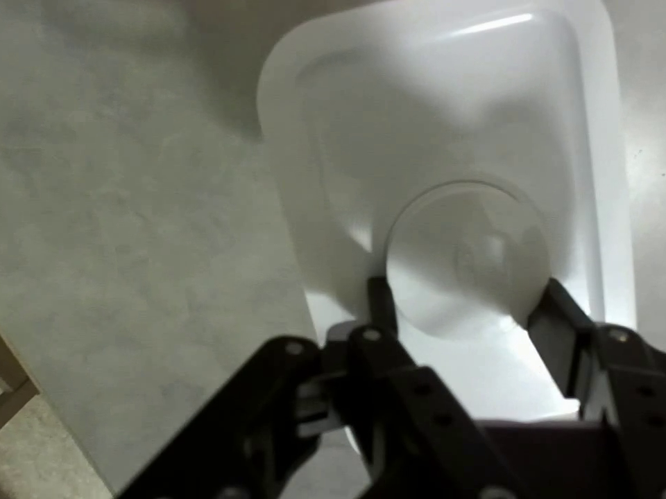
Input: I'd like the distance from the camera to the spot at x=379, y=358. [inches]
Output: 4.5
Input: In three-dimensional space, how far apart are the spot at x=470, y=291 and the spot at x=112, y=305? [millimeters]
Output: 424
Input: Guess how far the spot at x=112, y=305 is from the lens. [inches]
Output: 19.5
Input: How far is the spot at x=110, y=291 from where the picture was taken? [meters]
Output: 0.489
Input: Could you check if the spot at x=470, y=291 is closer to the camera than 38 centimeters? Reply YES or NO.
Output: YES
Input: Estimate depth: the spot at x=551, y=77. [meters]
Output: 0.146
